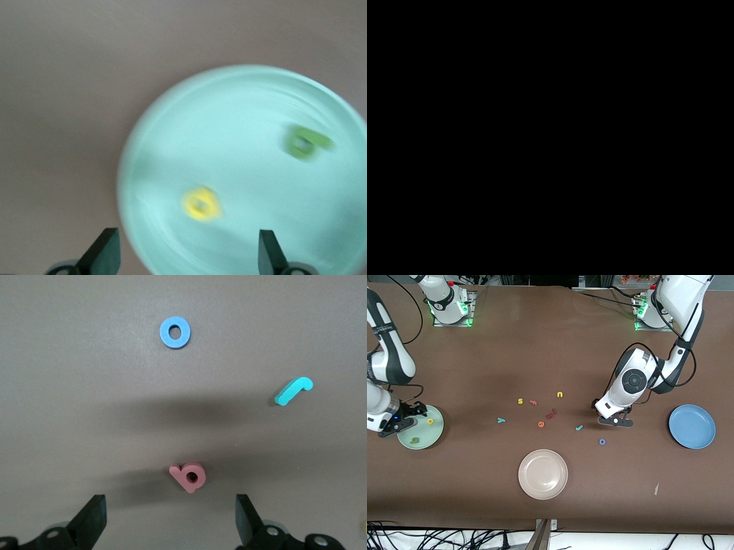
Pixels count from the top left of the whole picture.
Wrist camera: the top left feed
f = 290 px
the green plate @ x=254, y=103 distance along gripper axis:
7.1 cm
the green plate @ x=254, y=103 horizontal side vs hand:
right
